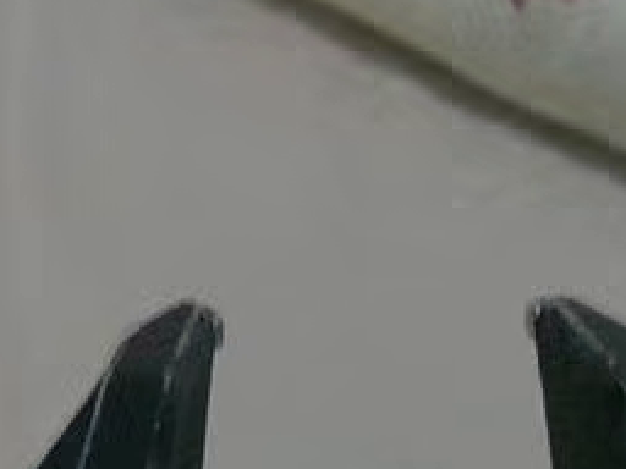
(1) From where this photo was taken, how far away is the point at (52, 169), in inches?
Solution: 15.8 inches
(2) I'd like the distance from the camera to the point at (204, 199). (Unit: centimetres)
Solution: 39.0 centimetres
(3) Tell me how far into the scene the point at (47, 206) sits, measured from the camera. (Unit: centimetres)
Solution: 38.6 centimetres
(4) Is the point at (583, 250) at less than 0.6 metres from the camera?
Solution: yes
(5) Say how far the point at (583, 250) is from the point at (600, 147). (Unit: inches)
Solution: 2.3 inches
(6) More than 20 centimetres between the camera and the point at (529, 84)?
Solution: yes
